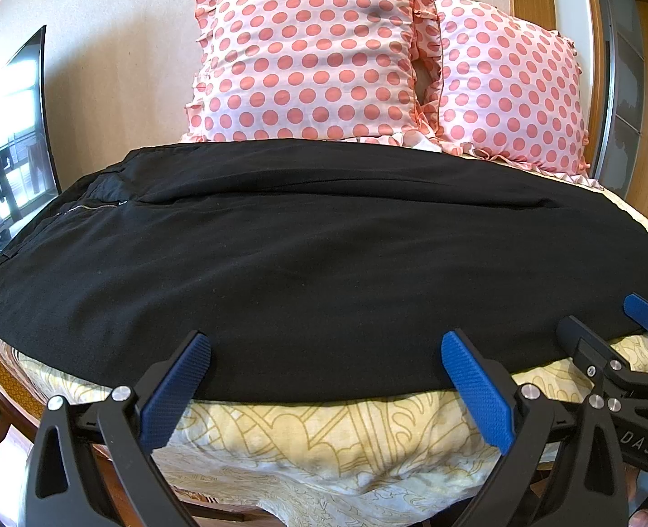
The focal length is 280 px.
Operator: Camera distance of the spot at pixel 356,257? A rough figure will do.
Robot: approx. 17 cm
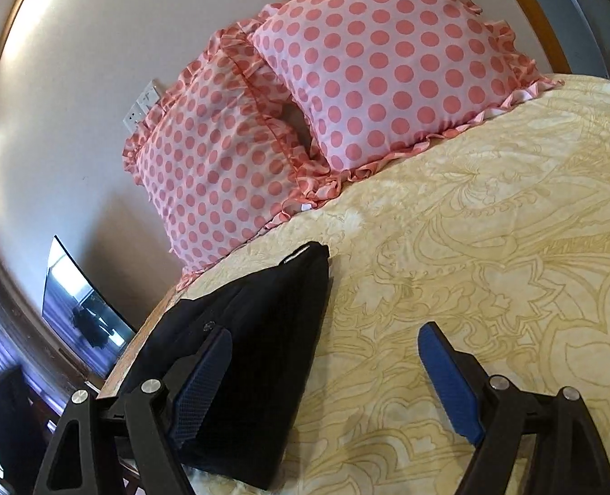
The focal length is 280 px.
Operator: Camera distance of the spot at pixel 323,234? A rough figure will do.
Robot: approx. 35 cm
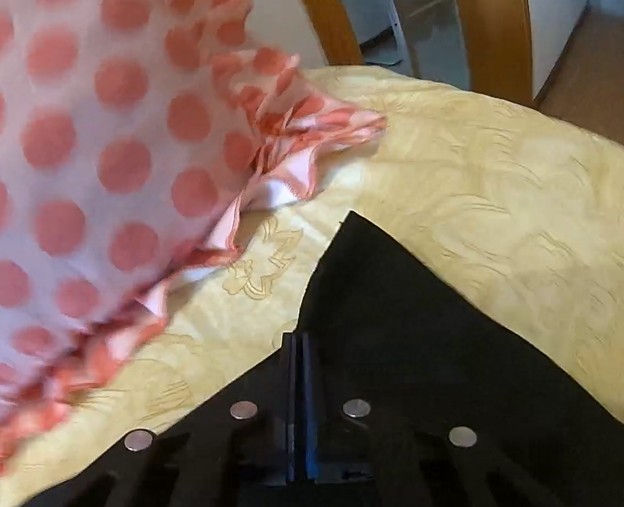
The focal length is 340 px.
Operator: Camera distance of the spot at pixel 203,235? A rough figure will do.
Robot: approx. 17 cm
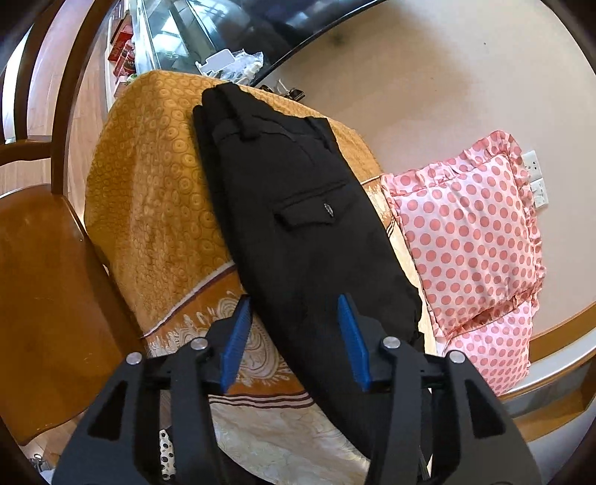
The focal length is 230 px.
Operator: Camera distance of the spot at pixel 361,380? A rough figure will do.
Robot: approx. 7 cm
